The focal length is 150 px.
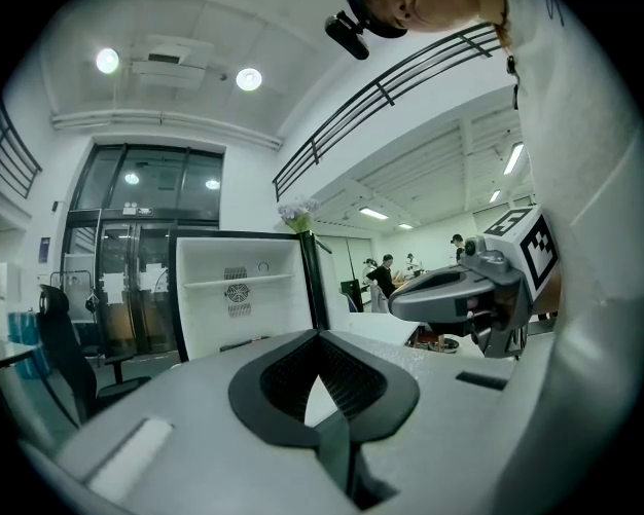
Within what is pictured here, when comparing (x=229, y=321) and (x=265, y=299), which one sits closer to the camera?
(x=229, y=321)

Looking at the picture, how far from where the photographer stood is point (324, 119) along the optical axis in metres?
2.589

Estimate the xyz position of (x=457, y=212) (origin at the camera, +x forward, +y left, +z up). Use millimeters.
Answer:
(4676, -5110, 1710)

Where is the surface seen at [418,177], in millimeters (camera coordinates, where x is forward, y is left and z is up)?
(2643, -1939, 1617)

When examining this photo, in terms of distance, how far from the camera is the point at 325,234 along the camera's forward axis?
4.928m

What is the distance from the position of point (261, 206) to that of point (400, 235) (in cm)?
549.5

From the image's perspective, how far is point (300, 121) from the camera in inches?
125.84

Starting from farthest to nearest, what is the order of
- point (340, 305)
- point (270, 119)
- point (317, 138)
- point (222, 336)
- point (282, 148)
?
1. point (282, 148)
2. point (270, 119)
3. point (317, 138)
4. point (340, 305)
5. point (222, 336)

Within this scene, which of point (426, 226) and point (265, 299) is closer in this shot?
point (265, 299)

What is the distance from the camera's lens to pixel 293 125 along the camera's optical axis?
3.380m

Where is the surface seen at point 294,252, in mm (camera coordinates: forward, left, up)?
(557, 99, 19)

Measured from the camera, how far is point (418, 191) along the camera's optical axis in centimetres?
320.5

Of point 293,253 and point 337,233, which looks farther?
point 337,233

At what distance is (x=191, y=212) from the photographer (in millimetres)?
2645

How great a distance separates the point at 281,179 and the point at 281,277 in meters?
3.743

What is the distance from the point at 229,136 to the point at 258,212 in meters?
2.342

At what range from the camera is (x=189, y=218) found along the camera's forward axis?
2.600m

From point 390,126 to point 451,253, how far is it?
5.198 metres

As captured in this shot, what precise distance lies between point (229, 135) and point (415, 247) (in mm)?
7245

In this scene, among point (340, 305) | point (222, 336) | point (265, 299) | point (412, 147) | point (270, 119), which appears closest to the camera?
point (222, 336)

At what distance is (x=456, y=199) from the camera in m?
3.698

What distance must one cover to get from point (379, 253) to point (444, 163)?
457.9cm

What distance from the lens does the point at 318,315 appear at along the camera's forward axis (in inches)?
20.04
